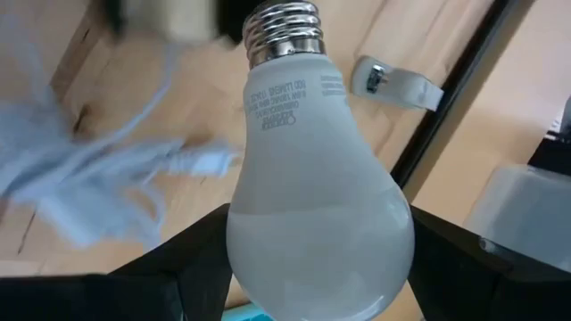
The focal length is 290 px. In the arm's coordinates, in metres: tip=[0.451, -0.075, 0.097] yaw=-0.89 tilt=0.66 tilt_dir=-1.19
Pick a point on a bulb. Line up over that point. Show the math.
Bulb: at (319, 235)
Spot straight below the gripper: (196, 115)
Error right in the picture ≈ -0.017 m (as if seen from straight overhead; perspective puts the point's pixel right of the landing spot)
Error up in the picture ≈ 0.014 m (as if seen from straight overhead; perspective puts the point's pixel below the landing spot)
Picture right, in the arm's axes = (cos(yaw), sin(yaw)) = (cos(-0.89), sin(-0.89)) = (0.629, -0.777)
Picture up, in the arm's axes = (-sin(yaw), cos(yaw)) = (0.777, 0.629)
Move = error right * picture right + error up * picture up = -0.017 * (0.629, -0.777) + 0.014 * (0.777, 0.629) = (0.000, 0.022) m
Target = tip + move = (0.451, -0.075) + (0.000, 0.022) = (0.451, -0.053) m
Length of the move = sqrt(0.000^2 + 0.022^2) = 0.022 m
Already lined up (within 0.02 m)? 0.022 >= 0.02, so no
